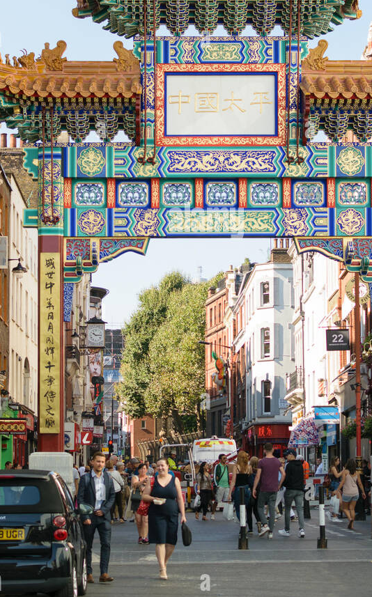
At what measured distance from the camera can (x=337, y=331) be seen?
43.2m

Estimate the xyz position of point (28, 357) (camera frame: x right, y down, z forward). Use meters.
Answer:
(-7.22, 2.68, 59.56)

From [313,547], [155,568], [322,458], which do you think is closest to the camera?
[155,568]

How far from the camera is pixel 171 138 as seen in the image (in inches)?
1010

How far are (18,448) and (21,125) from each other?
1184 inches

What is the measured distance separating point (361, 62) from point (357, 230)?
12.0 feet

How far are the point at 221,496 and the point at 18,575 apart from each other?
104 ft

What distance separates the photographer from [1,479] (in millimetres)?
14882

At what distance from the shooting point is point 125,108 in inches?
1025

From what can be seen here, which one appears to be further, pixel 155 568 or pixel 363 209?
pixel 363 209

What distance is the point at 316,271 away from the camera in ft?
221

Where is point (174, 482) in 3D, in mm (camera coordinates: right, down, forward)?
(-167, 2677, 18906)

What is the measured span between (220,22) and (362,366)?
2400cm

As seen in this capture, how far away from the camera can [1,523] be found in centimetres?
1447

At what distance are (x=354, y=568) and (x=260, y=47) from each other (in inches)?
434

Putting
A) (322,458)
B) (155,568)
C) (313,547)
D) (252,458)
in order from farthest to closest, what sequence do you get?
(322,458) → (252,458) → (313,547) → (155,568)

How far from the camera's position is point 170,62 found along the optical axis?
84.7 ft

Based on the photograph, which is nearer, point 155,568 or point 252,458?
point 155,568

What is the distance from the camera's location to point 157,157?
2555cm

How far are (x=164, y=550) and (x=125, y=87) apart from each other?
10428 mm

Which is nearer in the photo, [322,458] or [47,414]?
[47,414]

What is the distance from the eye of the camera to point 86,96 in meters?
25.6

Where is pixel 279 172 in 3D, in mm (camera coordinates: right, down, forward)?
(1862, -2506, 25558)
